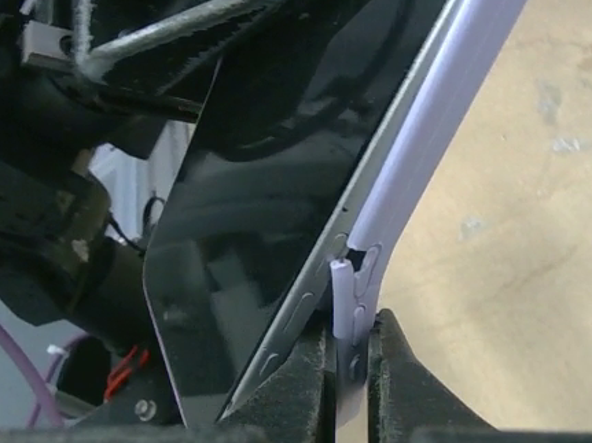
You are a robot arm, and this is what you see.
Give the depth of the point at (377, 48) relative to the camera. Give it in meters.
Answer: 0.116 m
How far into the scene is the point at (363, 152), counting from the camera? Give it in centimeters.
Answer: 11.5 cm
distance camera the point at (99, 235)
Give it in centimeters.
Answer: 37.7 cm
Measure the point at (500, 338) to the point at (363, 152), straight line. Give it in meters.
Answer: 0.192 m
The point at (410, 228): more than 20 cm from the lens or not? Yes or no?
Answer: yes
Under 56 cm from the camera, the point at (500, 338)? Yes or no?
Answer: yes
